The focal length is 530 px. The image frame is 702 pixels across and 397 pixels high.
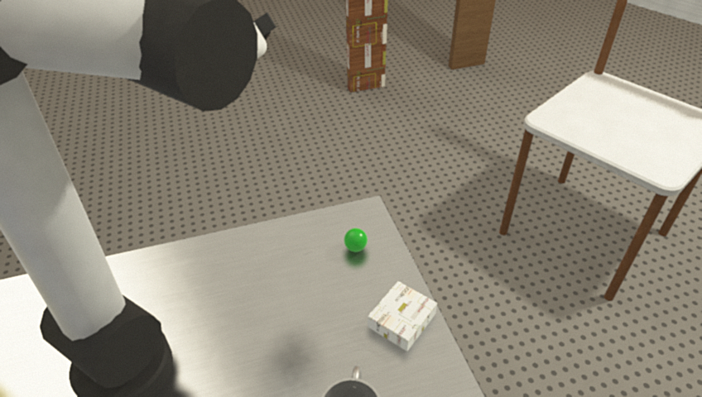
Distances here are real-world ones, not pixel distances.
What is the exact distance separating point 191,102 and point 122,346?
351 mm

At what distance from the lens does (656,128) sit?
147.9 cm

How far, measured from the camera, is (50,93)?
2.52 m

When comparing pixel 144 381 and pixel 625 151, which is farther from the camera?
pixel 625 151

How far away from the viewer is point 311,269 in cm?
87.6

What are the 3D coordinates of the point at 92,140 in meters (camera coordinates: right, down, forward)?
(-1.089, -0.246, 2.249)

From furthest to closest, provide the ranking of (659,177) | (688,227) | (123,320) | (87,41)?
(688,227)
(659,177)
(123,320)
(87,41)

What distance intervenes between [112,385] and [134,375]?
0.03 m

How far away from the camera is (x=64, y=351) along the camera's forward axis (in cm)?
64.3

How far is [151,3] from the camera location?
436mm

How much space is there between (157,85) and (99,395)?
445 mm

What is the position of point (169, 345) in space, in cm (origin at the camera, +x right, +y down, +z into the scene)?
(-25.6, 20.7, 75.3)

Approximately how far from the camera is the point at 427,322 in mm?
789

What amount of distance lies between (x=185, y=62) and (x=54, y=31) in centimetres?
9.8

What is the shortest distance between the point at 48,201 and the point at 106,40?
17.4cm

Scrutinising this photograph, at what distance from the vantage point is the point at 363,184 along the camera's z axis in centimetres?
201.8

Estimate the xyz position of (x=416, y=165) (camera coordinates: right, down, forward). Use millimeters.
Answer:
(259, -132, 2099)

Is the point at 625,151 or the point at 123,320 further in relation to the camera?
the point at 625,151

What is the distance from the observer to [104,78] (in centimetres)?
262.4

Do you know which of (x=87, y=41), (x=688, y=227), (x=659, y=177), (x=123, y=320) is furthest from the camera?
(x=688, y=227)

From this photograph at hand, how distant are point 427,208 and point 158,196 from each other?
0.99 meters

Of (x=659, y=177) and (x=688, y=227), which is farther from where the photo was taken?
(x=688, y=227)

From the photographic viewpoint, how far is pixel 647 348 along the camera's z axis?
1.49 m
